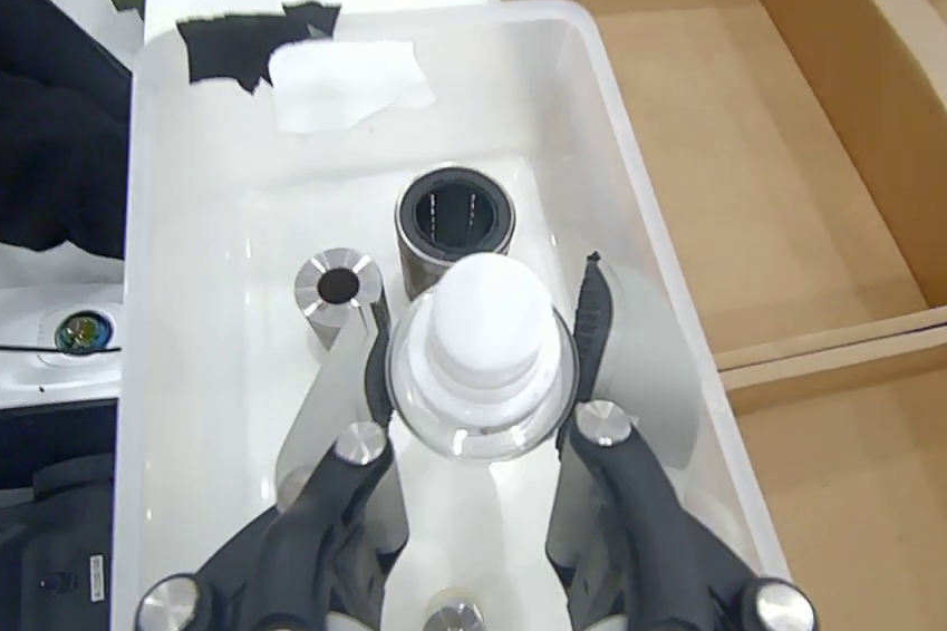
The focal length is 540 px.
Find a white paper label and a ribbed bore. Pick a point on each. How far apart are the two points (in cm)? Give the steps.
White paper label: pixel (350, 77), depth: about 24.3 cm
Ribbed bore: pixel (456, 219), depth: about 24.4 cm
Offset across the image: about 8.1 cm
Depth offset = 24.4 - 24.3 = 0.1 cm
Total distance = sqrt(offset across the image^2 + depth offset^2) = sqrt(8.1^2 + 0.1^2) = 8.1 cm
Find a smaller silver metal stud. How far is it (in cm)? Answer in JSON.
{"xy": [456, 630], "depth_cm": 18.7}
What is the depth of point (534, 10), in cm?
23.7
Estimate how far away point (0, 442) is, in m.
0.482
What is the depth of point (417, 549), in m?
0.240
